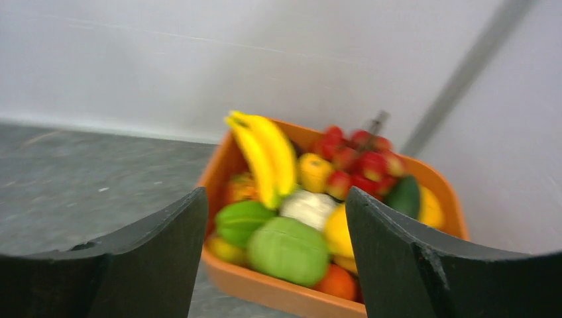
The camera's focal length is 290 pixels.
Estimate the green fruit's real width, not how big it looks in the image. Give it in centimeters.
6.9
Next: overall length of the green fruit. Give it in centimeters.
10.1
How far away from the viewer does the green fruit sit, in centimeters?
32.6
